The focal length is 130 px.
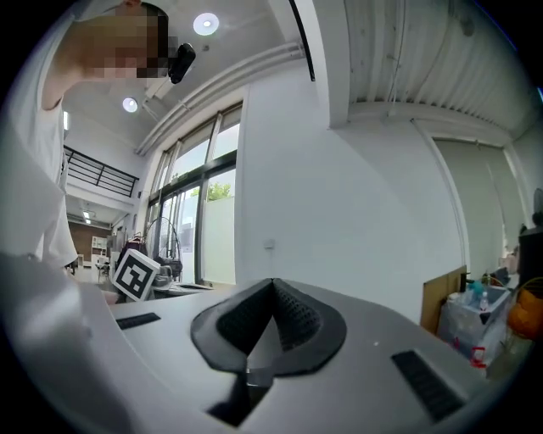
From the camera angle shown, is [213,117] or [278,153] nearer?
[278,153]

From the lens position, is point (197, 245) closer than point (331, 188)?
No

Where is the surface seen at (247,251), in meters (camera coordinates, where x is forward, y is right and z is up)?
(1.241, -0.256, -0.367)

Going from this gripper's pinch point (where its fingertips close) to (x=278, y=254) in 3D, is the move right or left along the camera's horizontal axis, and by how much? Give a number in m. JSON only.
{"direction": "right", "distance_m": 0.060}

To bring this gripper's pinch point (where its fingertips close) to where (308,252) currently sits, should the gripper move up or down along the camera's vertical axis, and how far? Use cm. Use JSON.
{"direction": "down", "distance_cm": 26.5}

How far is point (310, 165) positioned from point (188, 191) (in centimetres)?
239.5

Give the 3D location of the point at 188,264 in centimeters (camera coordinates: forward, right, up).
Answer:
(189.0, -144.7, -84.8)

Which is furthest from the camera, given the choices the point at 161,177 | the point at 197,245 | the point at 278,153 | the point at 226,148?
the point at 161,177

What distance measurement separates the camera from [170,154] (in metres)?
3.33

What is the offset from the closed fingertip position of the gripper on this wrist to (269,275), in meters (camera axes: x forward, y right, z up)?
(1.008, -0.026, -0.504)

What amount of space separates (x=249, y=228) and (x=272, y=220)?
0.841 ft

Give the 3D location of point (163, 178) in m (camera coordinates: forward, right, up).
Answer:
(3.182, -3.408, 1.135)

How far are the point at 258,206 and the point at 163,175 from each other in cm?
403.3

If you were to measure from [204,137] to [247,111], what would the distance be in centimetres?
154.7

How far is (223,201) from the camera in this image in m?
1.89

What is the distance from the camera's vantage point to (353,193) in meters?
1.00

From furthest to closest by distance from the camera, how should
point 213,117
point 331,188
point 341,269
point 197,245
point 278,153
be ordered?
point 213,117 > point 197,245 > point 278,153 > point 331,188 > point 341,269

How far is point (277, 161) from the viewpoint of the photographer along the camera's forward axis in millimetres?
1338

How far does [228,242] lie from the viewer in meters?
1.69

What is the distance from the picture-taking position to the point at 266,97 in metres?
1.72

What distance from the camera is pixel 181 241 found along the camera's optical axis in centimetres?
208.3

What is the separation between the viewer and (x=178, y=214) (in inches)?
90.92

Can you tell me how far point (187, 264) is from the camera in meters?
1.90

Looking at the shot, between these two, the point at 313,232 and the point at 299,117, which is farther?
the point at 299,117

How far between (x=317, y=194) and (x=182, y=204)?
2.57 metres

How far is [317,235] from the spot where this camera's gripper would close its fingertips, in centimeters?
102.2

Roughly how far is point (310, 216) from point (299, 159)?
1.994ft
